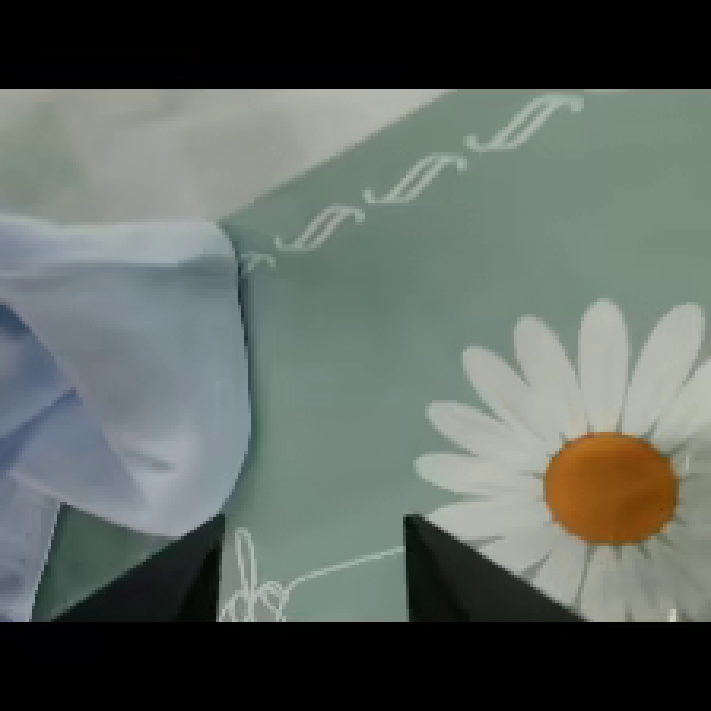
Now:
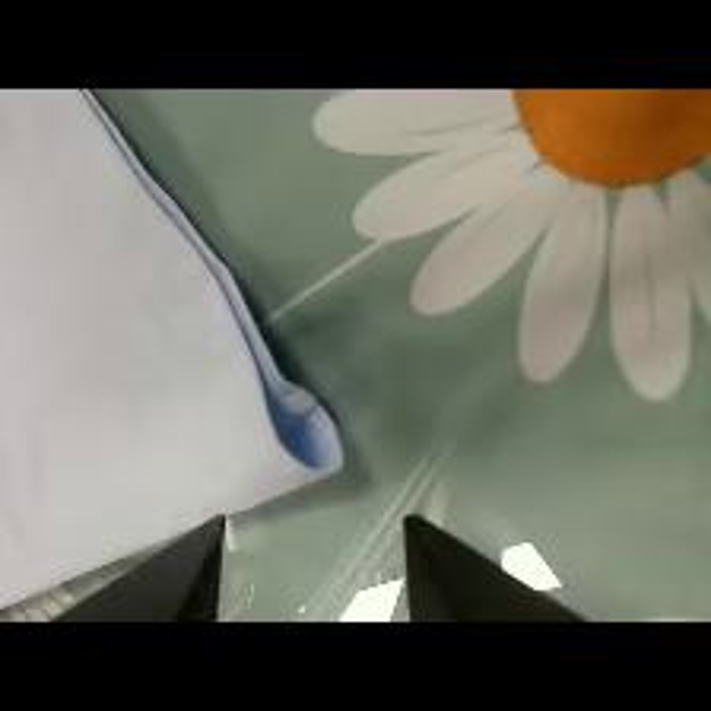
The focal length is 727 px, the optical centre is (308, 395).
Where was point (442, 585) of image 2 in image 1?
on the gripper
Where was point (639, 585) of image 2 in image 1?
out of view
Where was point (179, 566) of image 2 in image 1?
on the gripper
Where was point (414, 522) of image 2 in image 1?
on the gripper
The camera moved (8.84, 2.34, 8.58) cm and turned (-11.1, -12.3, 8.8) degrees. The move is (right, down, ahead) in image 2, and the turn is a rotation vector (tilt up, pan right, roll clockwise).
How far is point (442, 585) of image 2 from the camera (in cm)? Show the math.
Same point in image 1: it moves with the camera, so can't triangulate
Depth by eye ≈ 15.9 cm
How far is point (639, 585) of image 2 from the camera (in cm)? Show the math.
Same point in image 1: out of view, so can't triangulate
Depth by eye ≈ 18.9 cm
